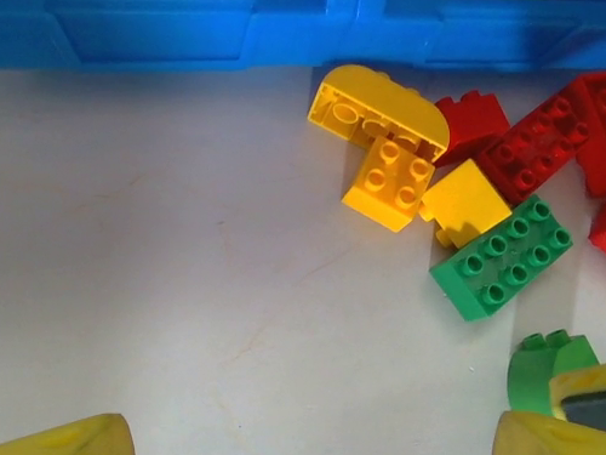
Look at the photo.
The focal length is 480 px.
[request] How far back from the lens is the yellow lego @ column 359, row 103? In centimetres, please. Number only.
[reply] 21.8
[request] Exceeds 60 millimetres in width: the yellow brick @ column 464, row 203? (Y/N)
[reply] N.
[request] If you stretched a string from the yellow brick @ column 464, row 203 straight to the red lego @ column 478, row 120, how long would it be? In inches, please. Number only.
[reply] 1.6
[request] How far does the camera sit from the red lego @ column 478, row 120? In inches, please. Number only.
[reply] 8.7
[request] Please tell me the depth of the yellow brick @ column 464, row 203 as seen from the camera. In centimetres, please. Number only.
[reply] 21.9
